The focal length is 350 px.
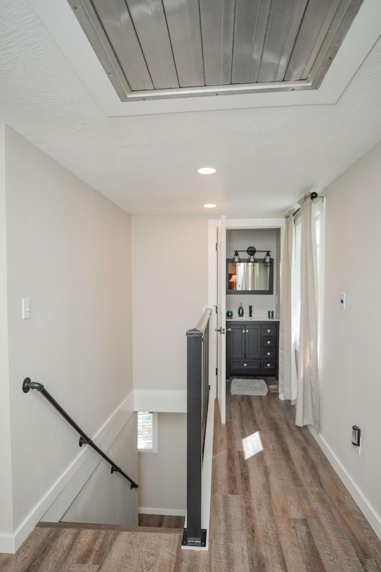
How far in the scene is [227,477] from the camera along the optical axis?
106 inches

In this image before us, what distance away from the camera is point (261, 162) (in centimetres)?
256

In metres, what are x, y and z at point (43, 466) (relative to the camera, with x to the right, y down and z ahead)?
(-0.97, 1.19, 2.29)

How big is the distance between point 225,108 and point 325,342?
225cm

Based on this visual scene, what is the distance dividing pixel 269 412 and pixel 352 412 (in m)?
1.63

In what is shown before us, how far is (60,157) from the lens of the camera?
248cm

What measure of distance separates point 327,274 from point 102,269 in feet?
7.07

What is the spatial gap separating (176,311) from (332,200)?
2.46 meters

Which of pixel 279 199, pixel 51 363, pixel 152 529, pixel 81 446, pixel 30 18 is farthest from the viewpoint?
pixel 279 199

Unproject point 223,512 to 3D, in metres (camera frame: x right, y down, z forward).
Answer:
(0.22, 1.49, 2.27)

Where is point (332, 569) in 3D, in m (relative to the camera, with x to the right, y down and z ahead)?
(0.74, 1.48, 1.80)

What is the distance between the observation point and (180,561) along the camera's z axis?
182 cm

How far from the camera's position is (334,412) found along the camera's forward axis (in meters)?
2.87

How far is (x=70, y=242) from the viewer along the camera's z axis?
2789 millimetres

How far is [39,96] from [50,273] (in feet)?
3.83

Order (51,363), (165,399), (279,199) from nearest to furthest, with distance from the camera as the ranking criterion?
(51,363), (279,199), (165,399)

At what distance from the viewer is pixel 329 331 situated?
3.04m

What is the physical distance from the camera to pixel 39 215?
7.60 feet

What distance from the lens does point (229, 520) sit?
2192 mm

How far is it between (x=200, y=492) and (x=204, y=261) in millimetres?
3132

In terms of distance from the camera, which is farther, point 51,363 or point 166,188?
point 166,188

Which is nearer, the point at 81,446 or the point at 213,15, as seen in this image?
the point at 213,15

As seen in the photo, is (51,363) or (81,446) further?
(81,446)
